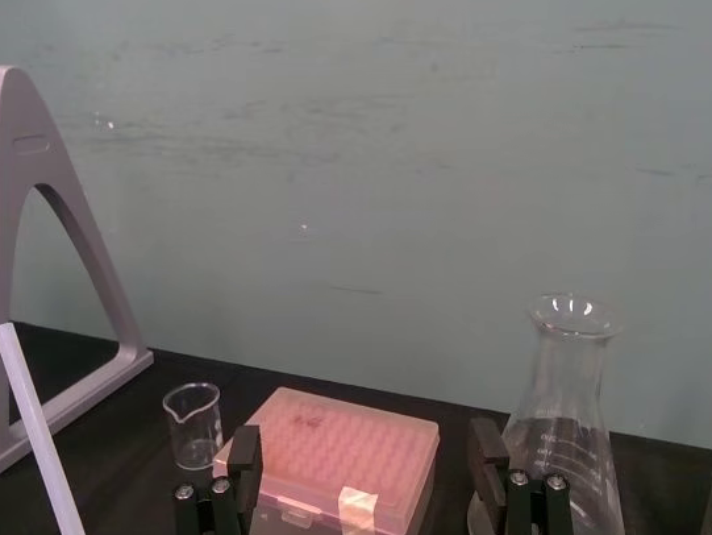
The camera is separated from point [577, 152] by 58.1 cm.
Of point [415, 314] and point [90, 185], the lower depth value goes to point [415, 314].
The scene depth at point [690, 46] is 51.8 cm.
Ranking point [225, 108] and point [557, 341] by depth, the farther comes out as point [225, 108].
The segment joining point [415, 314] and point [90, 185] has a length of 56.2 cm.
Relative to the camera, point [388, 125] sits at a depth of 63.8 cm.
